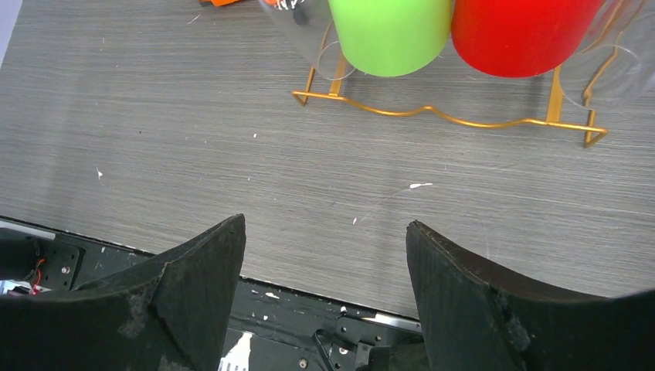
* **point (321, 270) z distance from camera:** 412 millimetres
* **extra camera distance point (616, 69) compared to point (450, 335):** 270 millimetres
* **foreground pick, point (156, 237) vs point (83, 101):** point (156, 237)
